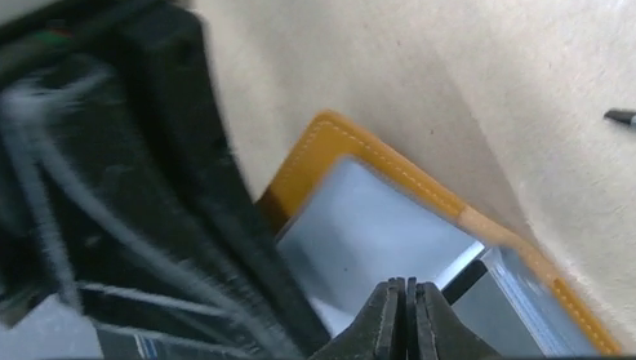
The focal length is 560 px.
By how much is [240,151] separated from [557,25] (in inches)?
6.83

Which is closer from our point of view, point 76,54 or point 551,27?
point 76,54

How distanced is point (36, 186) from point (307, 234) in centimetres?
9.1

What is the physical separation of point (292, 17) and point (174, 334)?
15.2cm

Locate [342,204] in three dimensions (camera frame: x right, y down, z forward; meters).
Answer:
(0.009, 0.009, 0.203)

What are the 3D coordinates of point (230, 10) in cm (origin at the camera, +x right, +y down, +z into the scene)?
(-4.4, -8.8, 30.3)

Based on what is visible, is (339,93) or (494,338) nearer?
(494,338)

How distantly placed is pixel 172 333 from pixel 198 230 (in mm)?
49

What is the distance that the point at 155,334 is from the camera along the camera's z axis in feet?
0.658

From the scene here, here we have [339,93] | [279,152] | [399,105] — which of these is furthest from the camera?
[279,152]

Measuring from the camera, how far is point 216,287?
0.564 ft

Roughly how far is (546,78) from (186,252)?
0.129 m

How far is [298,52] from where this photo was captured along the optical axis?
10.57 inches

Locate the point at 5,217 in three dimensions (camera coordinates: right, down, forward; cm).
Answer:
(-8.0, 1.0, 16.2)

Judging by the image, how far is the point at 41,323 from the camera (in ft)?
1.480

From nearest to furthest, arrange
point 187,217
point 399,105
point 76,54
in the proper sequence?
point 76,54, point 187,217, point 399,105

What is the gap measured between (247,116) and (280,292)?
0.444 feet

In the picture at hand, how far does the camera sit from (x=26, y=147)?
140mm

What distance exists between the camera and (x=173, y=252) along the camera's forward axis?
0.166m

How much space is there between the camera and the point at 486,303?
177 millimetres

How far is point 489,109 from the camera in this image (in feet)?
0.653

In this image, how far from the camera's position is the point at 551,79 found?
0.182 m

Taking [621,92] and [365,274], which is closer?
[621,92]
